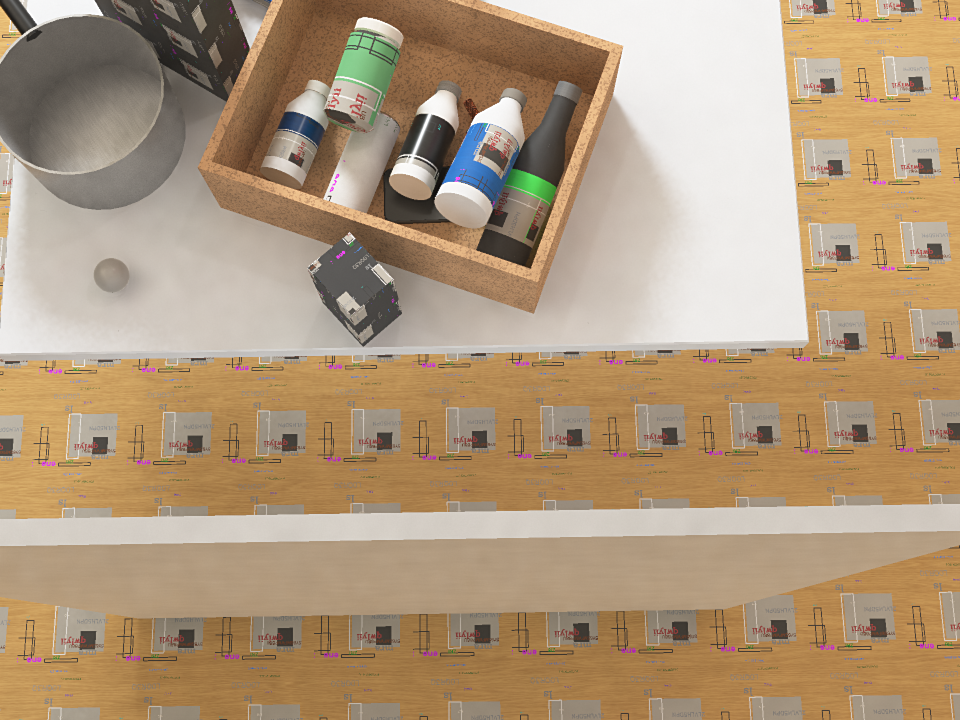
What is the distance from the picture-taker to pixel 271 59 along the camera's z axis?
144.0 centimetres

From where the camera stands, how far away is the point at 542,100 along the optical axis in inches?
59.26

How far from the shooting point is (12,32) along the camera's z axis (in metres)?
2.302

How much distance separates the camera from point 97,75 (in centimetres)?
151.8

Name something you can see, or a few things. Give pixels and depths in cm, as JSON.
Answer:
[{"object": "can", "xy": [363, 165], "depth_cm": 143.0}, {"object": "bottle", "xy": [427, 143], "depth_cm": 142.8}]

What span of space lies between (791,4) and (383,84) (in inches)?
46.93

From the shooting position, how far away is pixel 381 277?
51.84 inches

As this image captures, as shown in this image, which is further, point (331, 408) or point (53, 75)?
point (331, 408)

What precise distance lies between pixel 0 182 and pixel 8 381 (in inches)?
14.79

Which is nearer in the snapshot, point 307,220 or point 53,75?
point 307,220

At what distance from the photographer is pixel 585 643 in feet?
6.613

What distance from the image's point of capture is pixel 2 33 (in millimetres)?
2301

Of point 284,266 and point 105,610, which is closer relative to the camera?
point 284,266

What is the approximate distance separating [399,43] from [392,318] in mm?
318

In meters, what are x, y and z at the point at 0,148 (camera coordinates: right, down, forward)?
(-0.879, -0.388, 2.243)

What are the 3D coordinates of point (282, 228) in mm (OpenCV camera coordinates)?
(-237, -158, 1470)

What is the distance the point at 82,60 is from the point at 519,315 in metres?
0.623

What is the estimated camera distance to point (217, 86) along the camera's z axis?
58.09 inches
